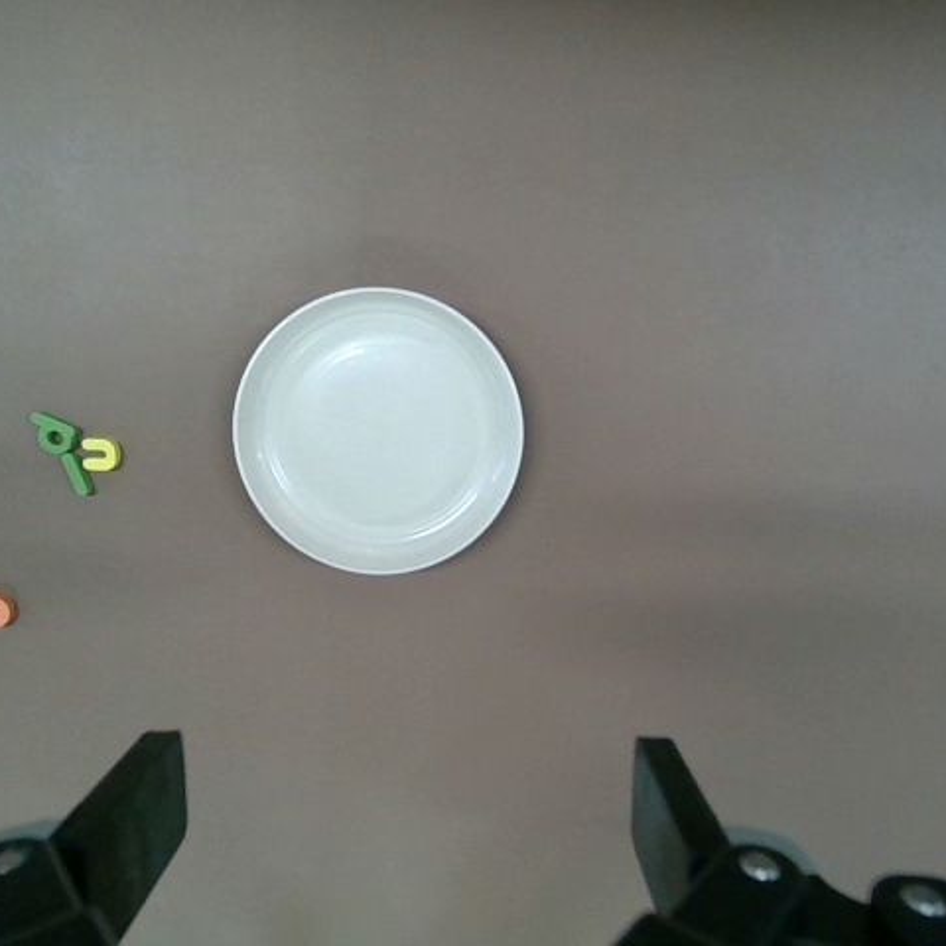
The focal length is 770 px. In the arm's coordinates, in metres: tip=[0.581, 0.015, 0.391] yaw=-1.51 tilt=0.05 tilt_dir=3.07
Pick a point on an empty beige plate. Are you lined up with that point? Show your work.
Empty beige plate: pixel (379, 432)
Going straight down, the gripper lands at: (449, 470)
Offset right in the picture ≈ -0.049 m
Offset up in the picture ≈ 0.027 m
Picture right, in the arm's axes = (cos(yaw), sin(yaw)) = (cos(-1.51), sin(-1.51)) = (0.061, -0.998)
Picture up, in the arm's axes = (-sin(yaw), cos(yaw)) = (0.998, 0.061)
Move = offset right * picture right + offset up * picture up = -0.049 * (0.061, -0.998) + 0.027 * (0.998, 0.061) = (0.024, 0.051) m
New position = tip + move = (0.581, 0.015) + (0.024, 0.051) = (0.605, 0.066) m
Length of the move = sqrt(0.024^2 + 0.051^2) = 0.056 m
Lined up (within 0.02 m)? 0.056 >= 0.02, so no
